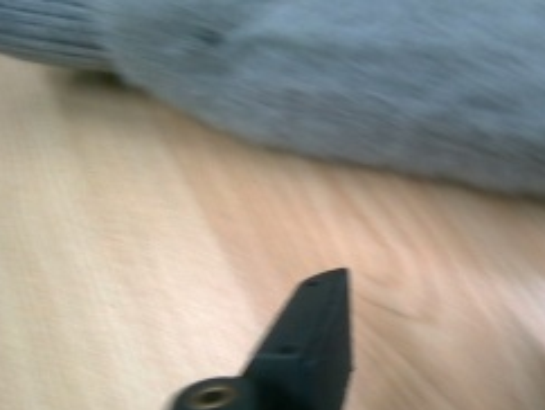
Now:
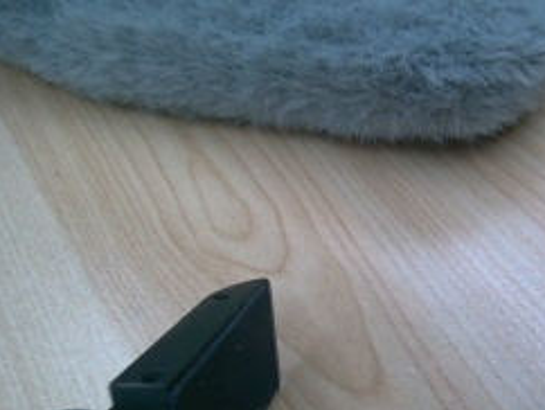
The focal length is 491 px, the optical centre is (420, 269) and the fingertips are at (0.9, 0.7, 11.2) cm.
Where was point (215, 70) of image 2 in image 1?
[371, 129]
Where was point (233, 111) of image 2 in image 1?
[381, 162]
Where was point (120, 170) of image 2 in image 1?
[277, 211]
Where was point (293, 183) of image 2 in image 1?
[434, 230]
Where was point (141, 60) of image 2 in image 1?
[302, 117]
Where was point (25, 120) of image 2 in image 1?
[193, 162]
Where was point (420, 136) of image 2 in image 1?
out of view
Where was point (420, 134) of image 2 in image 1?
out of view
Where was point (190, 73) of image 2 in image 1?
[346, 129]
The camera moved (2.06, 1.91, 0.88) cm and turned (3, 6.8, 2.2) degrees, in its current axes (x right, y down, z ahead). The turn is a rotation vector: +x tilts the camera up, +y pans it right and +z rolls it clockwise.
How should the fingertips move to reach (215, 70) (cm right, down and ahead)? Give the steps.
Match in image 1: (371, 129)
Lens distortion: small
Corrected for the turn = (371, 129) rotated by (-3, -6.8, -2.2) degrees = (307, 157)
Shift in x = 307 - 215 = 92 px
Pixels from centre = 307 - 420 = -113 px
Depth = (focal length * move right - pixels from centre * move ahead) / shift = (491 * 2.06 - (-113) * 0.88) / 92 = (1011.46 - (-99.44)) / 92 = 1110.9 / 92 = 12.1 cm
Right of the camera = (x - centre x) * depth / focal length = (215 - 420) * 12.1 / 491 = -5.1 cm
Down from the camera = (y - centre y) * depth / focal length = (70 - 269) * 12.1 / 491 = -4.9 cm
Offset = (right, down, depth) - fingertips = (-5.1, -4.9, 12.1) - (0.9, 0.7, 11.2) = (-6.0, -5.6, 0.9) cm
If I closed now, would that point be between the fingertips? no
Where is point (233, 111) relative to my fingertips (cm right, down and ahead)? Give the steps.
Match in image 1: (381, 162)
Lens distortion: small
Corrected for the turn = (381, 162) rotated by (-3, -6.8, -2.2) degrees = (319, 190)
Shift in x = 319 - 233 = 86 px
Pixels from centre = 319 - 420 = -101 px
Depth = (focal length * move right - pixels from centre * move ahead) / shift = (491 * 2.06 - (-101) * 0.88) / 86 = (1011.46 - (-88.88)) / 86 = 1100.34 / 86 = 12.8 cm
Right of the camera = (x - centre x) * depth / focal length = (233 - 420) * 12.8 / 491 = -4.9 cm
Down from the camera = (y - centre y) * depth / focal length = (111 - 269) * 12.8 / 491 = -4.1 cm
Offset = (right, down, depth) - fingertips = (-4.9, -4.1, 12.8) - (0.9, 0.7, 11.2) = (-5.8, -4.8, 1.6) cm
If I closed now, would that point be between the fingertips? no
